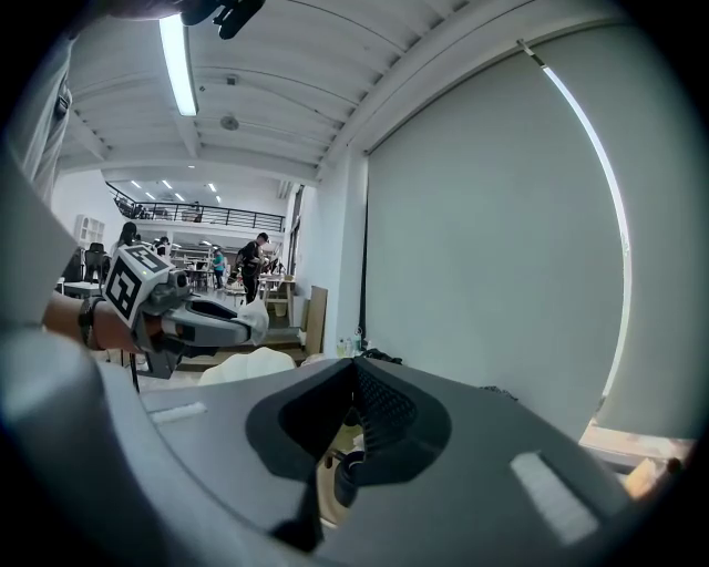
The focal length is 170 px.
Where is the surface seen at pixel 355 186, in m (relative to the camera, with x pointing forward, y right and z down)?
(1.661, 0.008, -0.977)

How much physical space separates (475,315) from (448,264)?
1.041 feet

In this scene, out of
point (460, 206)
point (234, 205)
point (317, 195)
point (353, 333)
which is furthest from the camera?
point (234, 205)

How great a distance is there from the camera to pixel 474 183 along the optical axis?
713mm

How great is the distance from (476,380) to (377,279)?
1.056 m

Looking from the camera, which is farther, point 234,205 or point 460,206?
point 234,205

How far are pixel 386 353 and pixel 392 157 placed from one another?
68.37 inches

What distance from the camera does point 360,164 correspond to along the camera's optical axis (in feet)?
5.517

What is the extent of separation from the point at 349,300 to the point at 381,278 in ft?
1.402

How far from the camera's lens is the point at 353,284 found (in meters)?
1.677

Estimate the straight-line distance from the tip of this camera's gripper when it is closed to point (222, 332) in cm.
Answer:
15.0

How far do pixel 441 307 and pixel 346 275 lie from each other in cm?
96.5

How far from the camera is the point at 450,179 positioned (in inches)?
33.20

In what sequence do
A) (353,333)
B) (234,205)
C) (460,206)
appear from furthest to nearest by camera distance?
(234,205) → (353,333) → (460,206)

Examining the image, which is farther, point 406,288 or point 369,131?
point 369,131

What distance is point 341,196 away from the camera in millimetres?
1709

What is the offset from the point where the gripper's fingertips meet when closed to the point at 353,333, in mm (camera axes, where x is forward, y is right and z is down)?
(1550, 3, 520)

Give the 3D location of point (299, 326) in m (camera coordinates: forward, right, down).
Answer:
(2.661, -0.913, 0.807)

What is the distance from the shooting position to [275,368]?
1133mm

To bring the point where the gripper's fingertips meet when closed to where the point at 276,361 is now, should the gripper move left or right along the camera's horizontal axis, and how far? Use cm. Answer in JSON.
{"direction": "left", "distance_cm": 61.4}

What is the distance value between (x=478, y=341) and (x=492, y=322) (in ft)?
0.396

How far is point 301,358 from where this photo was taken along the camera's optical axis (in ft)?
6.821

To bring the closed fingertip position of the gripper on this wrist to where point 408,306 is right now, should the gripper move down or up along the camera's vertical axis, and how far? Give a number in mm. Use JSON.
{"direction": "down", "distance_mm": 146}

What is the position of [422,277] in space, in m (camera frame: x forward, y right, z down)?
(1.036, 0.441, -0.003)

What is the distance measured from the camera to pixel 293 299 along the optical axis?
8.627 feet

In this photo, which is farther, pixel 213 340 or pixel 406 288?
pixel 406 288

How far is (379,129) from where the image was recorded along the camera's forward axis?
1.347 metres
